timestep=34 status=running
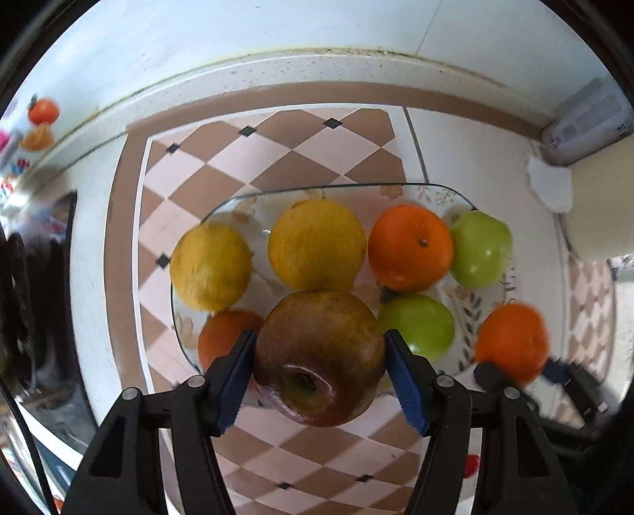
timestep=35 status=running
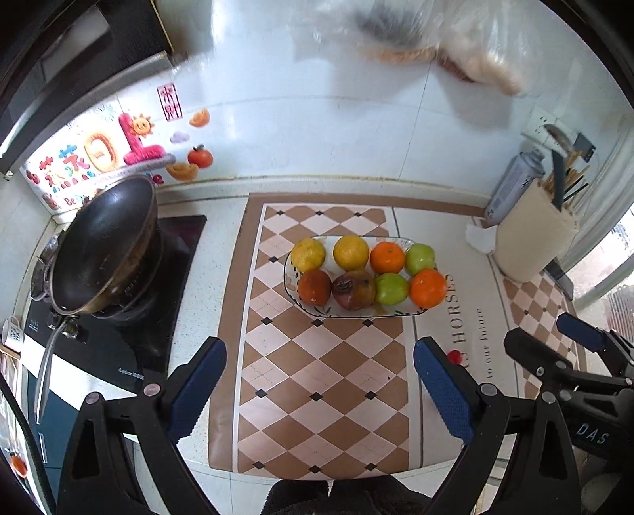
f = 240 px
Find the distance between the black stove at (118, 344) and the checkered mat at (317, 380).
0.391 m.
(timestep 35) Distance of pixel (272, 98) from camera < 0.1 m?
No.
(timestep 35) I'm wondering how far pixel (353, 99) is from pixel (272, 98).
0.143 m.
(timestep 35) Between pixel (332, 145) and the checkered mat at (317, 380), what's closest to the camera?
The checkered mat at (317, 380).
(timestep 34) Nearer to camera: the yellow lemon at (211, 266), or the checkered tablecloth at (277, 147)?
The yellow lemon.
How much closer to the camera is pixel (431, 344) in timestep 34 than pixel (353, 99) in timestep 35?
0.211 m.
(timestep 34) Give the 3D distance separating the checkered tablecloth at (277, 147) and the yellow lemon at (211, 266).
0.134 m.
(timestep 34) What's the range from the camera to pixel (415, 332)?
0.136 m.
